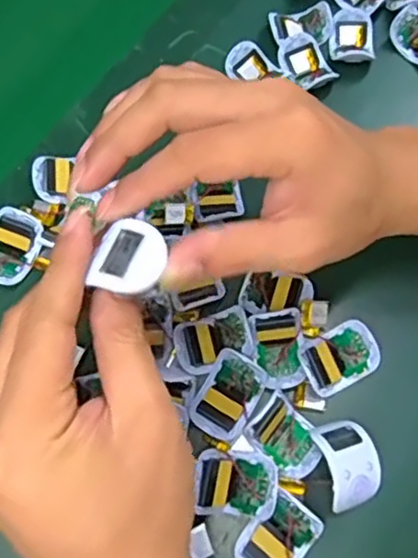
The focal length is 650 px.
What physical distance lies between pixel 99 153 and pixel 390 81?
24.6 centimetres

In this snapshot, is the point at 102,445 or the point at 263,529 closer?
the point at 102,445

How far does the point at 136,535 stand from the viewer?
0.26 meters

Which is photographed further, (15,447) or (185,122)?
(185,122)

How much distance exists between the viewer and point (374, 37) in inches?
16.89

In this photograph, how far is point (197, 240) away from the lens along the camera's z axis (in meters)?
0.27

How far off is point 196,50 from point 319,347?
21.9cm

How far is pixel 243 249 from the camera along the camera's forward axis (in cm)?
27.2

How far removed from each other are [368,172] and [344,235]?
0.098 feet

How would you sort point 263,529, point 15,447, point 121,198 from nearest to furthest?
point 15,447 → point 121,198 → point 263,529

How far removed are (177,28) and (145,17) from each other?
1.27 metres

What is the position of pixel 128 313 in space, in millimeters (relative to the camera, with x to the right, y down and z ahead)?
(-32, 12, 273)

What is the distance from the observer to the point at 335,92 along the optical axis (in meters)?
0.43

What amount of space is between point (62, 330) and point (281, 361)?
0.510ft

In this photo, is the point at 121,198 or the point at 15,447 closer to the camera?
the point at 15,447

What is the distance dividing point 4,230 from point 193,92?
179mm

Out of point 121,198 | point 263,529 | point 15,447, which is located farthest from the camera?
point 263,529

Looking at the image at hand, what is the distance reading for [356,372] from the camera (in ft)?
1.21

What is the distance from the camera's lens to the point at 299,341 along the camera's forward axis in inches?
14.76

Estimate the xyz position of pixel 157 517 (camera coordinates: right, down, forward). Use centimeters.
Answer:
(-1.8, 8.4, 26.0)

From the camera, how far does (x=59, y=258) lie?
0.26 metres

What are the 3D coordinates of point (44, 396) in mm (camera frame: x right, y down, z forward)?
(-56, 39, 244)

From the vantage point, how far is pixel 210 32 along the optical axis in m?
0.44
